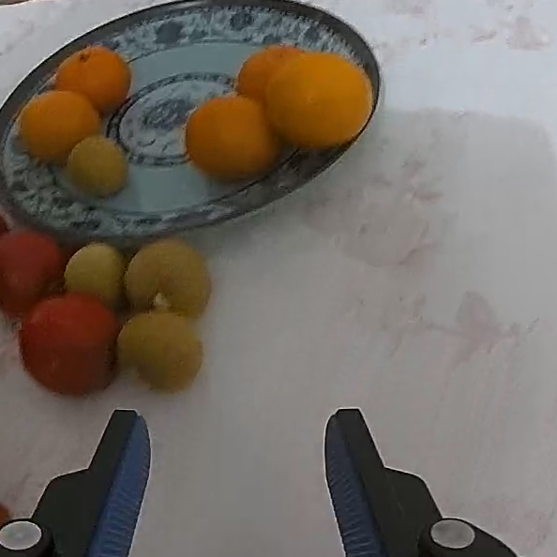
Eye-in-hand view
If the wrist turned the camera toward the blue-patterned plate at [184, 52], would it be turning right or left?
left
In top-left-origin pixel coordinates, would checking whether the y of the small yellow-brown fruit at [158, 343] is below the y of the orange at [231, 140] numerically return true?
no
